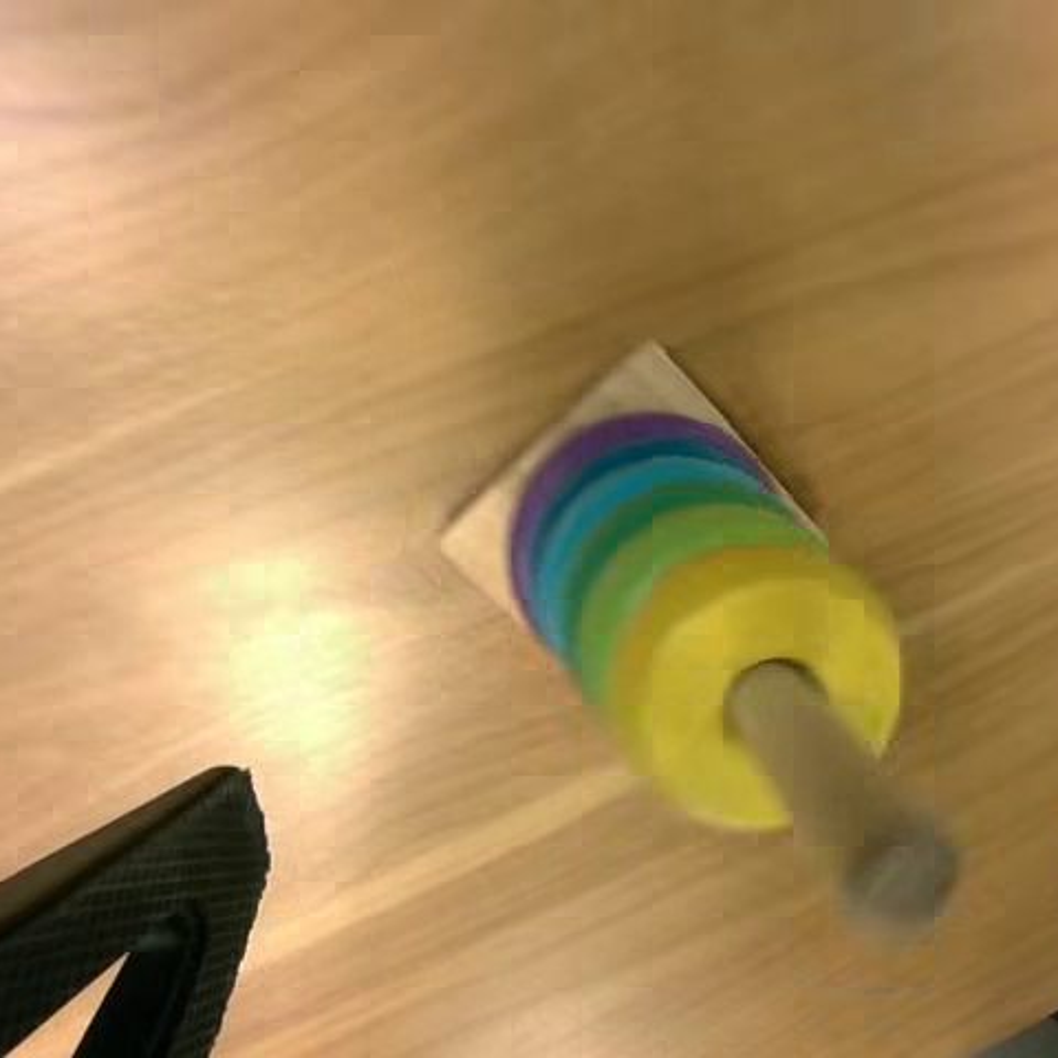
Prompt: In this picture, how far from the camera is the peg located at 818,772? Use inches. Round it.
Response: 4

